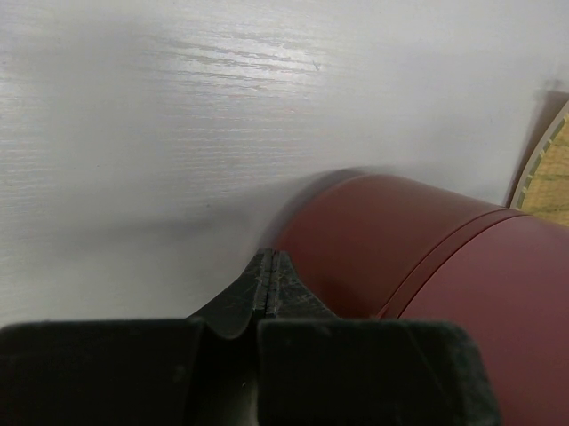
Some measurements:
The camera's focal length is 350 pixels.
1. Is the spot at column 542, row 22 nearer the camera than the spot at column 279, row 258, or is it the reverse?
the spot at column 279, row 258
2. How far do you reckon the spot at column 343, row 287 is from the spot at column 279, row 258? I need it in centimetres.
approx. 3.6 centimetres
3. How far does the spot at column 240, row 324 lie from the point of view of this shot? I need it in centimetres.
approx. 7.2 centimetres
